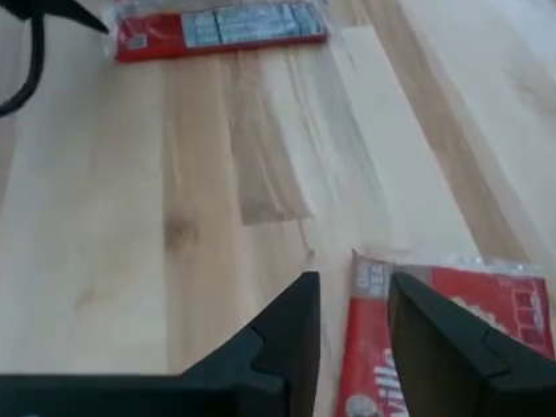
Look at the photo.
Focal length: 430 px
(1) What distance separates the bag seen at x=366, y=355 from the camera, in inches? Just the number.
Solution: 7.4
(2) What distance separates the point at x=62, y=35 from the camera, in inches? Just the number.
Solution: 13.5
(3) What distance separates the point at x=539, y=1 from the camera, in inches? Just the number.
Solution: 15.6
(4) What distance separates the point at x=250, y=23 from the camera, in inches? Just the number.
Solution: 13.8
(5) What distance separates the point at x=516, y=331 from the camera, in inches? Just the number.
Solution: 7.7
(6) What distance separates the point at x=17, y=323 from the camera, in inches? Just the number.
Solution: 8.4
